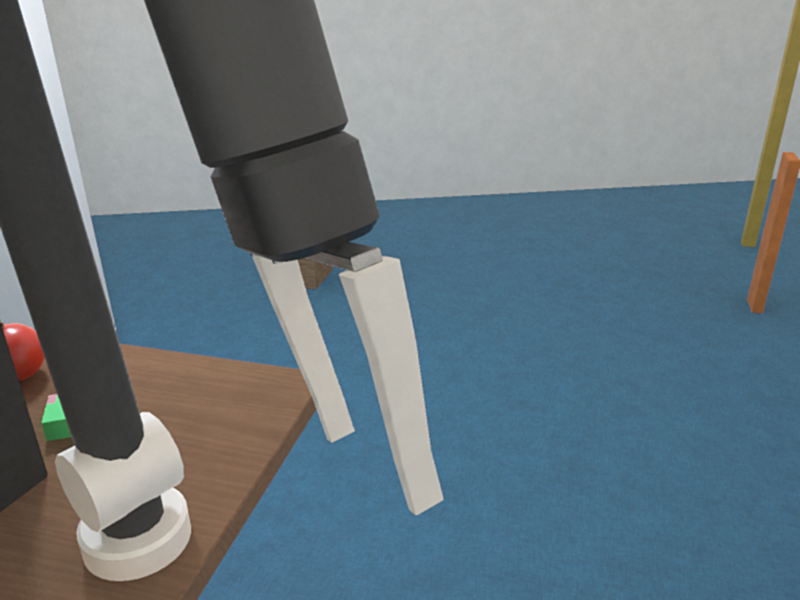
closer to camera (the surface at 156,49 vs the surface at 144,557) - the surface at 144,557
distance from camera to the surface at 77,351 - 58.9 cm
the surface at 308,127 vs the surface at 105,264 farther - the surface at 105,264
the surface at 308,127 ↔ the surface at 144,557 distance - 52.0 cm
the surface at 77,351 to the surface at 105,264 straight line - 266.3 cm
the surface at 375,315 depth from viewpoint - 27.5 cm
